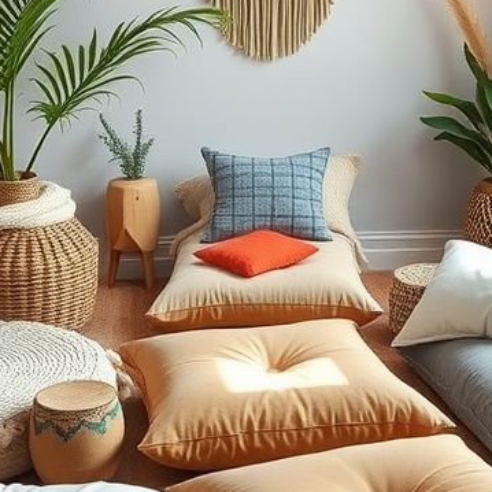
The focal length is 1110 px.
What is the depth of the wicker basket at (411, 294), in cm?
345.5
